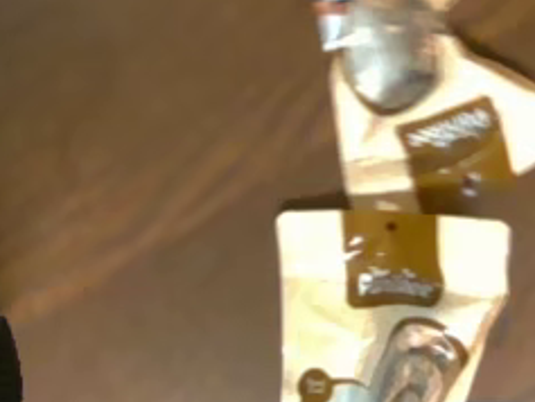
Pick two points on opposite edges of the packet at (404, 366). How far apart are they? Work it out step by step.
Physical size ~ 13.0 cm
Edges: (284, 365), (478, 367)
Apparent size = sqrt((478 - 284)**2 + (367 - 365)**2) = 194 px
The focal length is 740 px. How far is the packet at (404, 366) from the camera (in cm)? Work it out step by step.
Depth = focal length * physical size / apparent size = 740 * 13.0 / 194 = 49.6 cm
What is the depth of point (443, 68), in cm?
48.5
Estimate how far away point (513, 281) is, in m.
0.50
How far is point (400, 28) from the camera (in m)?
0.52
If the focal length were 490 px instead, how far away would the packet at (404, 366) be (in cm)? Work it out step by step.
Depth = focal length * physical size / apparent size = 490 * 13.0 / 194 = 32.8 cm
